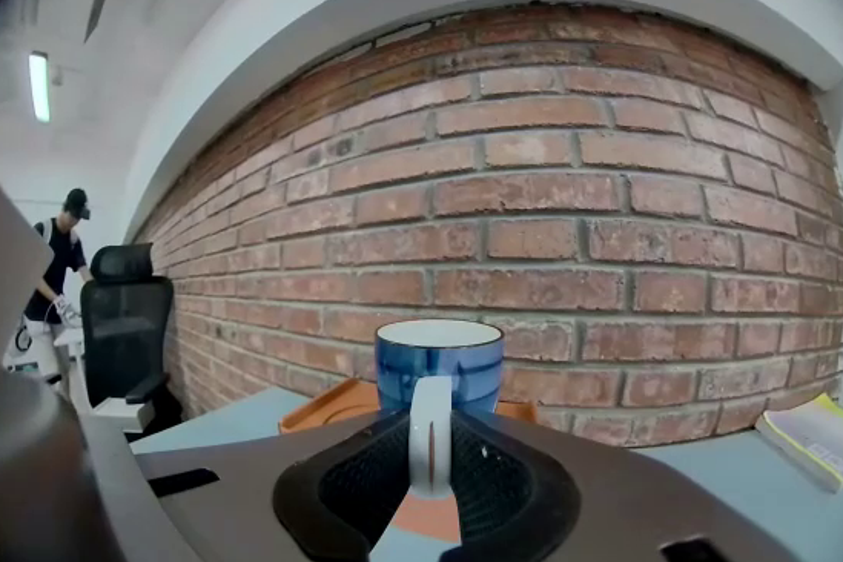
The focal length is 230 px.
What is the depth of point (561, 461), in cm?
6.2
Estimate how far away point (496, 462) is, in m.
0.07
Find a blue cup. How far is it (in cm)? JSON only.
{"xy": [462, 350], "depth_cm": 11.2}
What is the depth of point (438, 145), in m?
0.28
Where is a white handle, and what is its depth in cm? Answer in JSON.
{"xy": [429, 446], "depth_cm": 9.2}
